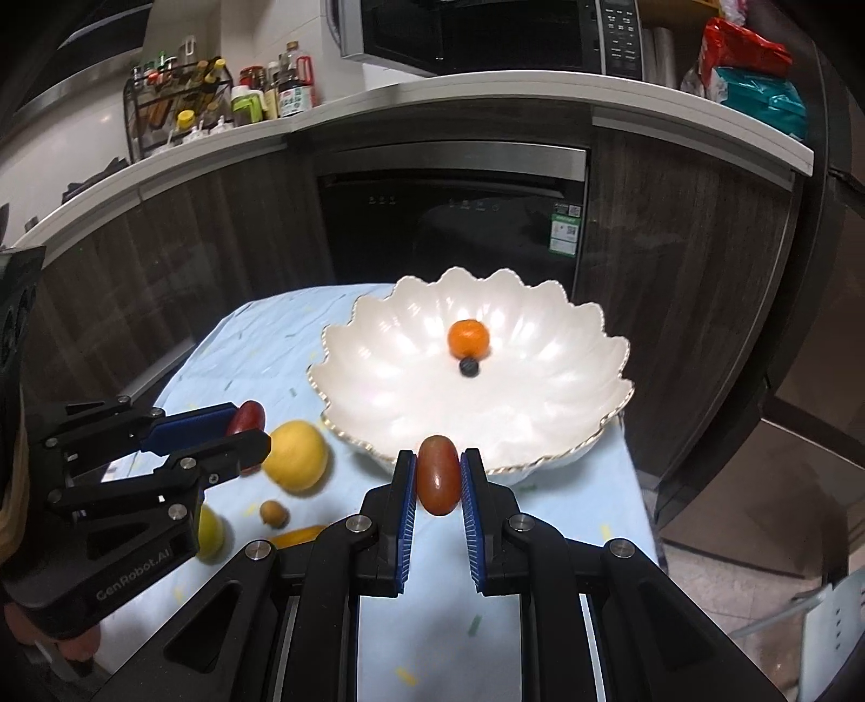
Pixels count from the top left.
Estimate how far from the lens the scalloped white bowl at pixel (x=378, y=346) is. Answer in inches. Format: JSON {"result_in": 14.2}
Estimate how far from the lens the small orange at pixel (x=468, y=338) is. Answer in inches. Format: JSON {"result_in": 13.5}
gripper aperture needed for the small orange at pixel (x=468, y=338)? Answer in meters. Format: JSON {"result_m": 0.044}
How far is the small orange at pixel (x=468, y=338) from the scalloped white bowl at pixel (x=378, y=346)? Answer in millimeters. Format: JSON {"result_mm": 99}
